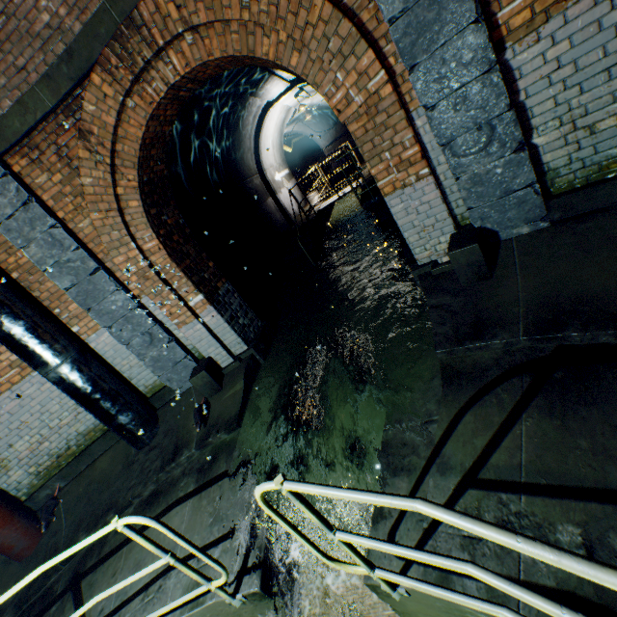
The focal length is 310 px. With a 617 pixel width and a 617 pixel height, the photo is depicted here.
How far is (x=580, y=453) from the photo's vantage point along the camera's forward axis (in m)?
1.96

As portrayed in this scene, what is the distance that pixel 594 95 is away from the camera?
8.55 ft

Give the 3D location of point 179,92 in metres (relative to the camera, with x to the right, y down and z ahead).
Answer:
(-1.73, -2.91, 4.14)

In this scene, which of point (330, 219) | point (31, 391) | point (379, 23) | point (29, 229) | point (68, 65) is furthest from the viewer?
point (330, 219)

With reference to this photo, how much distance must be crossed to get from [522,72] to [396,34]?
1.17 meters

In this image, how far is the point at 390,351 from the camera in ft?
13.0

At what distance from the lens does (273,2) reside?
306 cm

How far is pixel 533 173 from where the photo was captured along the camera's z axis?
3.00 metres

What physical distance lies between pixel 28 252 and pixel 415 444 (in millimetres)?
5609

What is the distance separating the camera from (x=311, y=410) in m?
4.16

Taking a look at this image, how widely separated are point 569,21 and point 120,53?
4.48 metres

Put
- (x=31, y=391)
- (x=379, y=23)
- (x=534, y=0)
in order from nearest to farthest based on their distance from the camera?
(x=534, y=0)
(x=379, y=23)
(x=31, y=391)

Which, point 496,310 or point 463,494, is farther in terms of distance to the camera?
point 496,310

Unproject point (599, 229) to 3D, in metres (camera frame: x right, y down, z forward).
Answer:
(2.73, -0.74, 2.90)

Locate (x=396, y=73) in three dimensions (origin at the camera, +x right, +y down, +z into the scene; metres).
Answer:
(0.90, -2.39, 3.15)

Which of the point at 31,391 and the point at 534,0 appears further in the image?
the point at 31,391

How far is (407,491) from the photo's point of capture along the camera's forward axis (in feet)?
8.01

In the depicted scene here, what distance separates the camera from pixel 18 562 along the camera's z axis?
14.9 feet

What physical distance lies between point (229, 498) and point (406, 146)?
14.4ft

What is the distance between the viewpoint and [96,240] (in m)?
4.69

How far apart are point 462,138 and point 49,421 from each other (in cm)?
718

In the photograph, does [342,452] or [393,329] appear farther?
[393,329]

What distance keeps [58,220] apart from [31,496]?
14.7 feet
